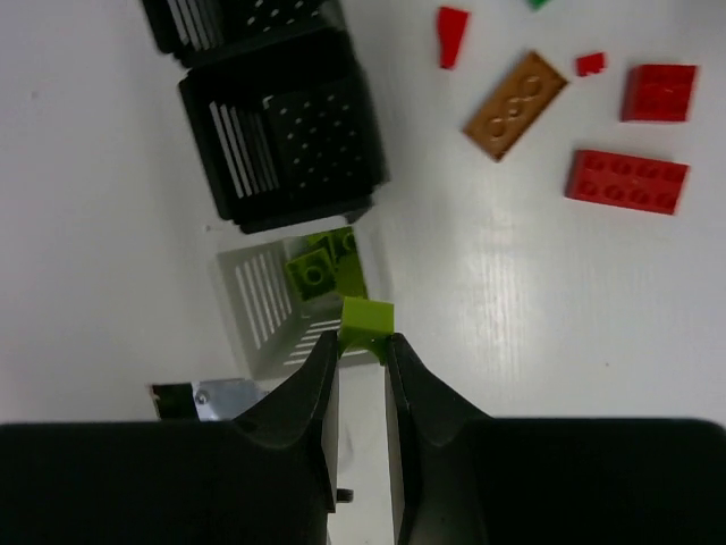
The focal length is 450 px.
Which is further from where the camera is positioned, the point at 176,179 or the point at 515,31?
the point at 176,179

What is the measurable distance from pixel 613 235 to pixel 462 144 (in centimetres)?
12.0

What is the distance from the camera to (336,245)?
0.305 m

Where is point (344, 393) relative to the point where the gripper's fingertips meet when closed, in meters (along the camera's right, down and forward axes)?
(-0.019, 0.071, 0.208)

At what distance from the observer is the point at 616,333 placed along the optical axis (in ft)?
1.046

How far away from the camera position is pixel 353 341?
13.7cm

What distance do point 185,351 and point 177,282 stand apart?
2.27 inches

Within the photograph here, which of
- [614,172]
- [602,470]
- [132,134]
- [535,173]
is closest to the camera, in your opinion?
[602,470]

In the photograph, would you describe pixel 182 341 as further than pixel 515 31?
Yes

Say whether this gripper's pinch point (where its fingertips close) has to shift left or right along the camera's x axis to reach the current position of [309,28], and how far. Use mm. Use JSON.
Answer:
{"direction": "left", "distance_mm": 25}

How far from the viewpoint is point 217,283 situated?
23.4 cm

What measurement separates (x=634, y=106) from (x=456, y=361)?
0.205 m

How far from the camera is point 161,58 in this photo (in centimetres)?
30.4

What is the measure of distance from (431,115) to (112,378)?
33.1 cm

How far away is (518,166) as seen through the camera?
0.299 metres

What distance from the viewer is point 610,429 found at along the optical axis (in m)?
0.034

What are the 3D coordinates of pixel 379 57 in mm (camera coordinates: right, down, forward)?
(5, -145, 292)

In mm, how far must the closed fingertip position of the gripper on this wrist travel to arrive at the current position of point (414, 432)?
79

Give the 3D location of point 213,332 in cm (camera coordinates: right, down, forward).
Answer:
(-12.4, 4.3, 35.1)

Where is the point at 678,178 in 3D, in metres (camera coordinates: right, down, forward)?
(0.190, -0.061, 0.273)

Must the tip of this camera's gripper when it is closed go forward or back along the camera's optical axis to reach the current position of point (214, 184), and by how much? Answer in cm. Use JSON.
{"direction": "forward", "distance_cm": 7.0}

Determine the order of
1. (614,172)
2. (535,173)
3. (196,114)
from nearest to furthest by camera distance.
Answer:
(196,114) → (614,172) → (535,173)

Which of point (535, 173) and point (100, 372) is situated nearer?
point (535, 173)

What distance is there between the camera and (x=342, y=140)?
12.13 inches

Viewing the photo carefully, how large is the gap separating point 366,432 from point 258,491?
1.105ft

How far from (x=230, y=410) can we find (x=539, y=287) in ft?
0.804

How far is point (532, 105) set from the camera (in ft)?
0.927
